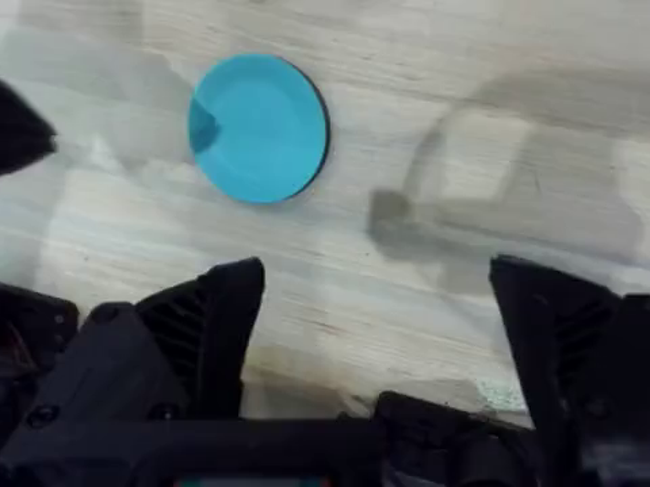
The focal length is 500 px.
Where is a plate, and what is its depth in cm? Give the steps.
Position in the image: (257, 129)
Edge pixels: (258, 54), (258, 202)
Span in the image = 202 - 54 = 148 px
Physical span ≈ 11.3 cm
Distance from the camera = focal length * physical span / span in the image = 500 * 11.3 / 148 = 38.2 cm
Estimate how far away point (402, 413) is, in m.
0.42
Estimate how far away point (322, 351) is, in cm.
43.2
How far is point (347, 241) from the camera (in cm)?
40.4
